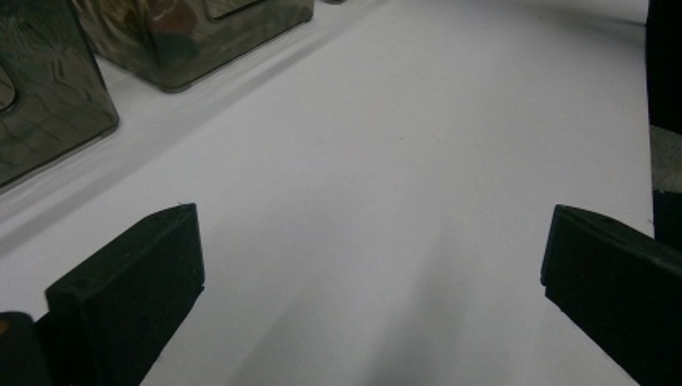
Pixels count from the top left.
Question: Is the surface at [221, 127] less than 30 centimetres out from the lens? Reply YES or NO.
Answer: YES.

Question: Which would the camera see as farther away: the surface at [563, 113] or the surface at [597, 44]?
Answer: The surface at [597, 44].

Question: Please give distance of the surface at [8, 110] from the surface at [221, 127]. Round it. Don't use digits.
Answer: Nine centimetres.

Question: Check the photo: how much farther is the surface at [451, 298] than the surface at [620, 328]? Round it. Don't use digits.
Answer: Seven centimetres.

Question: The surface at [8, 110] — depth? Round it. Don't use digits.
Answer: Fourteen centimetres.

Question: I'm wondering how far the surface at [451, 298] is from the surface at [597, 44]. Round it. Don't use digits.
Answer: Thirty-two centimetres.

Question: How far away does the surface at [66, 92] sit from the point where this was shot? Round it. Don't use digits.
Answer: Fifteen centimetres.

